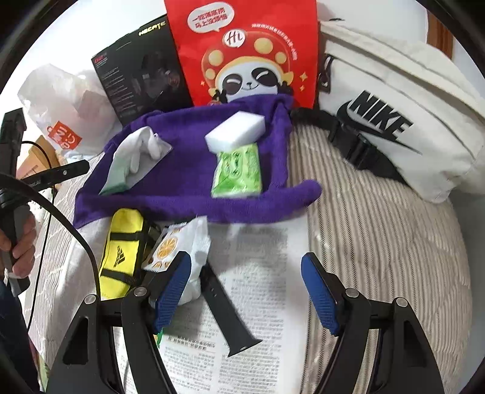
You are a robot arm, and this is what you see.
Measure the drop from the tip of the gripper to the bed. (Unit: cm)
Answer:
about 5.0 centimetres
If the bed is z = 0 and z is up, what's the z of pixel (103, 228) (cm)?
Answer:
about 0.0 centimetres
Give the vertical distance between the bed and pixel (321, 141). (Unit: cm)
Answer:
about 0.0 centimetres
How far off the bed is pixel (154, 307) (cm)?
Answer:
about 10.5 centimetres
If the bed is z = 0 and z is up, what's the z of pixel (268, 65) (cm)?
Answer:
about 10.5 centimetres
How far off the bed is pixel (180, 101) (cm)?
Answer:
about 5.1 centimetres
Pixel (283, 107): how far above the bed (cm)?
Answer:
about 4.0 centimetres
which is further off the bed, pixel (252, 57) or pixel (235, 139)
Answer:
pixel (252, 57)
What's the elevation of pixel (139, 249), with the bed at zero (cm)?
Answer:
about 2.9 centimetres
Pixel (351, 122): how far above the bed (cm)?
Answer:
about 4.1 centimetres
